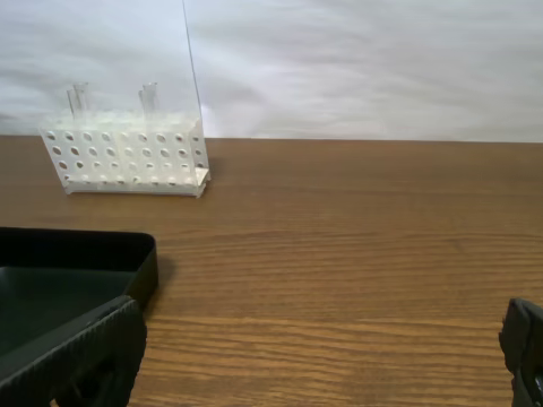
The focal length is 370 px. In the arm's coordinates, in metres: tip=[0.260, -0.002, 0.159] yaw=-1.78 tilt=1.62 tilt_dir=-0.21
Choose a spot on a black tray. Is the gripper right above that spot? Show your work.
Black tray: pixel (43, 275)
Spot straight below the gripper: below the picture
Error right in the picture ≈ -0.274 m
Error up in the picture ≈ 0.174 m
Picture right, in the arm's axes = (cos(yaw), sin(yaw)) = (cos(-1.78), sin(-1.78)) = (-0.208, -0.978)
Picture up, in the arm's axes = (-sin(yaw), cos(yaw)) = (0.978, -0.208)
Move = error right × picture right + error up × picture up = -0.274 × (-0.208, -0.978) + 0.174 × (0.978, -0.208) = (0.227, 0.232) m
New position = tip + move = (0.260, -0.002) + (0.227, 0.232) = (0.487, 0.230) m
Distance to move = √(0.227² + 0.232²) = 0.325 m
Lined up (within 0.02 m)? 0.325 ≥ 0.02, so no
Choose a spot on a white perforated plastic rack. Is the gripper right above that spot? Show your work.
White perforated plastic rack: pixel (121, 152)
Spot straight below the gripper: below the picture
Error right in the picture ≈ -0.265 m
Error up in the picture ≈ 0.327 m
Picture right, in the arm's axes = (cos(yaw), sin(yaw)) = (cos(-1.78), sin(-1.78)) = (-0.208, -0.978)
Picture up, in the arm's axes = (-sin(yaw), cos(yaw)) = (0.978, -0.208)
Move = error right × picture right + error up × picture up = -0.265 × (-0.208, -0.978) + 0.327 × (0.978, -0.208) = (0.375, 0.191) m
New position = tip + move = (0.260, -0.002) + (0.375, 0.191) = (0.635, 0.189) m
Distance to move = √(0.375² + 0.191²) = 0.421 m
Lined up (within 0.02 m)? 0.421 ≥ 0.02, so no
